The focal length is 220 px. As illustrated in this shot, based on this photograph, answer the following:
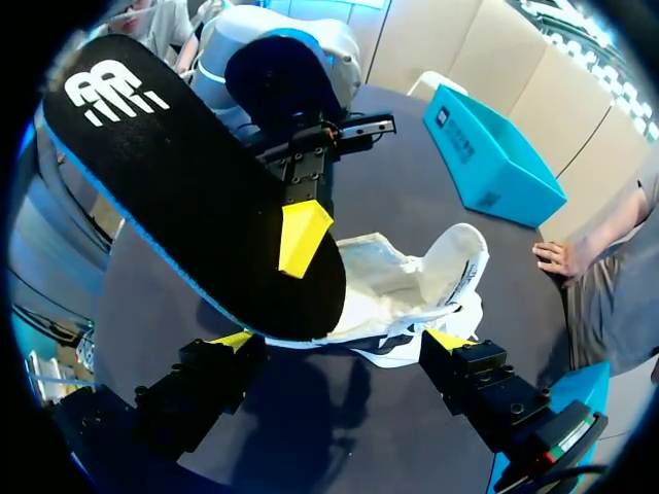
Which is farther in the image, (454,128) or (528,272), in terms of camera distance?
(454,128)

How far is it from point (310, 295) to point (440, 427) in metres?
0.258

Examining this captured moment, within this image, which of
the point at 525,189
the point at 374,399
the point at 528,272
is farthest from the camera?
the point at 528,272

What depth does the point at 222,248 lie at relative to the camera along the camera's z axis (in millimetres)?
76

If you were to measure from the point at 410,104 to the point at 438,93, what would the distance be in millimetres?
173

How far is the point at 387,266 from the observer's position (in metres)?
0.177

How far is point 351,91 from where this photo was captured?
0.174 m

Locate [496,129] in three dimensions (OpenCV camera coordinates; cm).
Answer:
(52.3, -42.6, 51.5)

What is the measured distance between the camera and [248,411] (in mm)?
173

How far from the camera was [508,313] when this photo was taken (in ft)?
0.948

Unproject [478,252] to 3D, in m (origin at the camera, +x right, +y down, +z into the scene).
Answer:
(0.081, 0.000, 0.114)

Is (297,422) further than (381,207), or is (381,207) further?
(381,207)

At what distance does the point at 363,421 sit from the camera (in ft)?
0.624

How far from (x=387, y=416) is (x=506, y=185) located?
41.8cm

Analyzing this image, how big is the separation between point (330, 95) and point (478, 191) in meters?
0.347

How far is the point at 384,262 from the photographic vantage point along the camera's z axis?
17.4 centimetres

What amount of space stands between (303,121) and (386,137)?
378 mm

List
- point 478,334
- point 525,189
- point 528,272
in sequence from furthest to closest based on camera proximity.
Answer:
point 528,272 > point 525,189 > point 478,334

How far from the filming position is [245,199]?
3.39 inches

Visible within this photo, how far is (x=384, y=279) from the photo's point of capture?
0.628ft

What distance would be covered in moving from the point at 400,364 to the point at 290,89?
0.275 meters

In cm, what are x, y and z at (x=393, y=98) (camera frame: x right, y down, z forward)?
(17.1, -53.3, 59.4)

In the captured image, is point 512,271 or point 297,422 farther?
point 512,271
